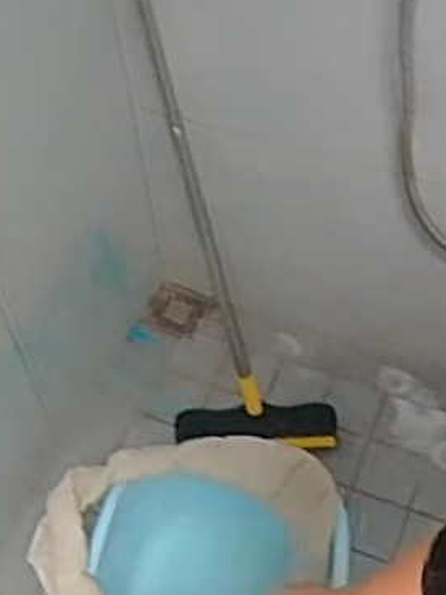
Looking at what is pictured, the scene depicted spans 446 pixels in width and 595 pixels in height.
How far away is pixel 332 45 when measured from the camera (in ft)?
3.608

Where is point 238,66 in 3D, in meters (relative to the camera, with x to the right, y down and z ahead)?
(0.019, -0.284, 1.143)

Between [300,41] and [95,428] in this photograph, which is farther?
[95,428]

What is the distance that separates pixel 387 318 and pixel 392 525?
0.278 m

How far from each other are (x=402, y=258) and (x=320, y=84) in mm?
256

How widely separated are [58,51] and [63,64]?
0.020 meters

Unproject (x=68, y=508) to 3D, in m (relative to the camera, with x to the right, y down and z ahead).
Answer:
(-0.179, 0.244, 1.110)

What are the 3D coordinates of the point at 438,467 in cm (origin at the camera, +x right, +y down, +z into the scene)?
(29.4, 23.1, 130.5)

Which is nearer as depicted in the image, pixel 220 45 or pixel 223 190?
pixel 220 45

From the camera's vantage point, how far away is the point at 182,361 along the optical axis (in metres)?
1.454

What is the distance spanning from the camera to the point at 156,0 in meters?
1.109

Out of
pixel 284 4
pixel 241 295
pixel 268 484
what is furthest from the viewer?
pixel 241 295

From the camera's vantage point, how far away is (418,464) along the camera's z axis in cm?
131.1

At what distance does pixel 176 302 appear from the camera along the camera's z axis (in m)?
1.546

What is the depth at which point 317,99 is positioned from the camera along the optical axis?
1.157 meters

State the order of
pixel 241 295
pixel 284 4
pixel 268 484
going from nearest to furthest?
pixel 284 4 < pixel 268 484 < pixel 241 295

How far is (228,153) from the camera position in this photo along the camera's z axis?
4.031 feet

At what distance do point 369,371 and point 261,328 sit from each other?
0.184m

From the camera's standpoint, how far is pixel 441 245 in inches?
46.48

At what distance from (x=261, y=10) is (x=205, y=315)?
1.767 feet

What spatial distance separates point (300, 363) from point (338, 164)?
360mm

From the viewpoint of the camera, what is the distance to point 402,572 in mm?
447
